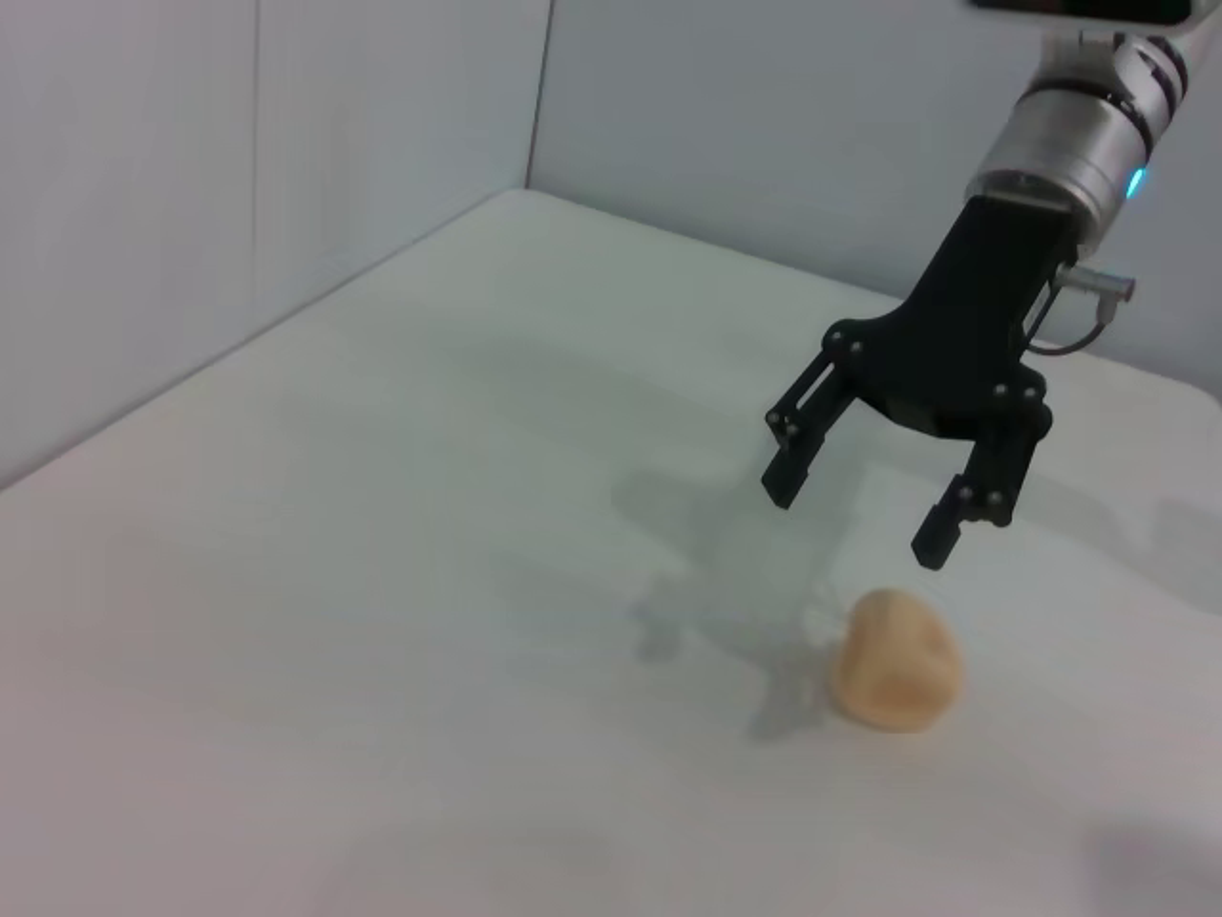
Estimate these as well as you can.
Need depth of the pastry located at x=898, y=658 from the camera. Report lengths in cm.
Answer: 49.5 centimetres
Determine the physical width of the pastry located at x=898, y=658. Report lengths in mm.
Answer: 53 millimetres
